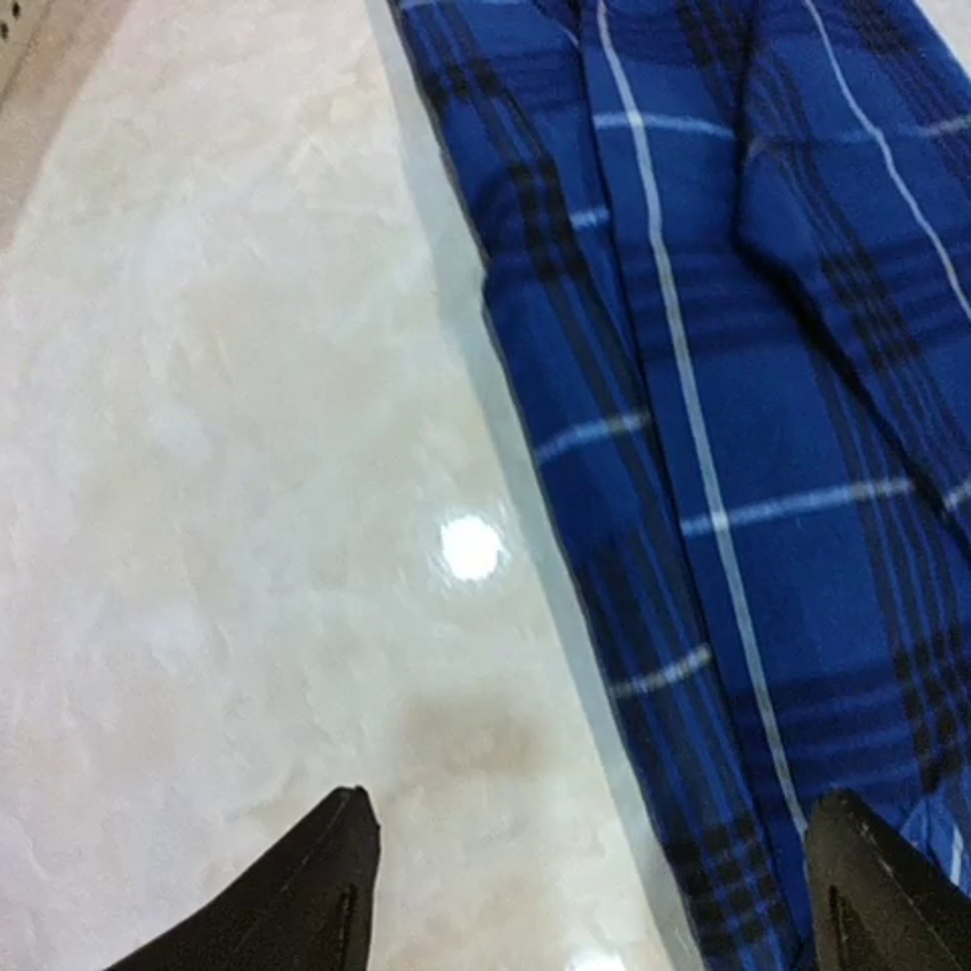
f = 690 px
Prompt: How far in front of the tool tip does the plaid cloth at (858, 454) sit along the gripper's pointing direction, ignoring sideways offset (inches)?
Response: 4.0

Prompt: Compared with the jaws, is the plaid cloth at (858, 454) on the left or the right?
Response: right

